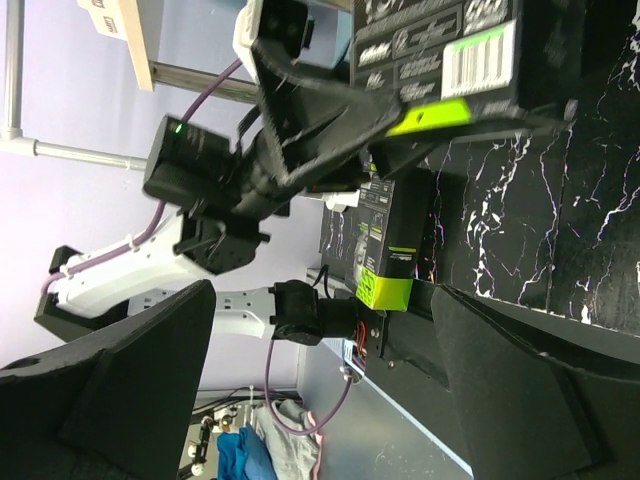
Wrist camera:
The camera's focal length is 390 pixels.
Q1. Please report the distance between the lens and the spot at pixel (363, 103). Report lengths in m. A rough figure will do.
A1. That's 0.21 metres.

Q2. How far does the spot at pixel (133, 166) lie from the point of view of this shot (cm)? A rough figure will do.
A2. 63 centimetres from the camera.

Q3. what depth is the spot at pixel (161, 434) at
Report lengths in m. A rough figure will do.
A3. Approximately 0.10 metres.

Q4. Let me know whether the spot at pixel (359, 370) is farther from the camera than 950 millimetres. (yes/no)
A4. no

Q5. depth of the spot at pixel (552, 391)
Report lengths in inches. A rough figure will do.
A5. Depth: 3 inches.

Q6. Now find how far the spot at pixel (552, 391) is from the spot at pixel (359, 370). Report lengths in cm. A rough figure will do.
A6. Around 57 centimetres.

